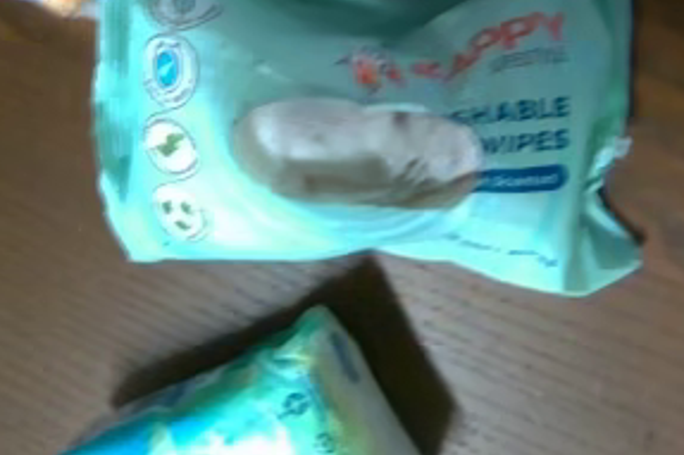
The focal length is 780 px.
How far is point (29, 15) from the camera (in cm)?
19.8
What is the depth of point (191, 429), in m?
0.16
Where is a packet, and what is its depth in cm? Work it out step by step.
Pixel: (334, 120)
Edges: (96, 76), (624, 110)
Span in the image = √((624 - 96)² + (110 - 76)²) = 529 px
Real span ≈ 10.4 cm
Distance from the camera = focal length · real span / span in the image = 780 · 10.4 / 529 = 15.3 cm
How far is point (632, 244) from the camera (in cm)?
16.7
